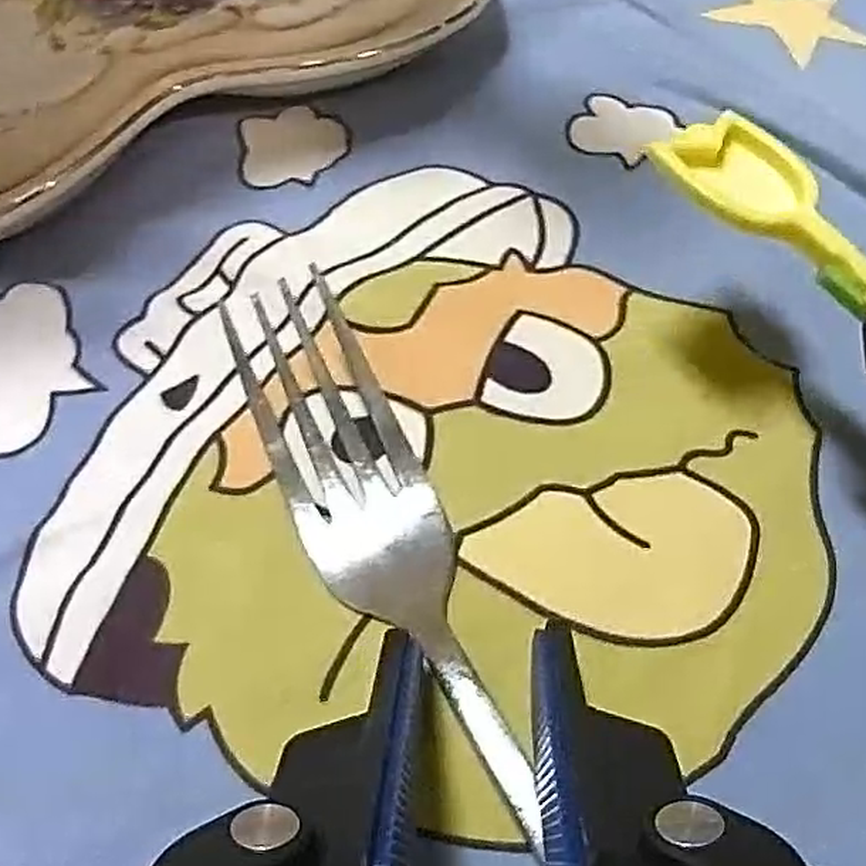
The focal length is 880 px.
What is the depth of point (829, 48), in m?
0.222
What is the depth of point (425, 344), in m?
0.165
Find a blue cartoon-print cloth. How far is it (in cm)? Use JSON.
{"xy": [20, 609], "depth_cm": 13.6}
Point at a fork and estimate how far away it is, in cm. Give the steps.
Location: (375, 531)
Edges: (342, 603), (454, 544)
Apparent span = √((454 − 342)² + (603 − 544)²) = 127 px
True span ≈ 2.1 cm
Depth = focal length × true span / apparent span = 880 × 2.1 / 127 = 14.6 cm
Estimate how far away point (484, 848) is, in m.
0.114
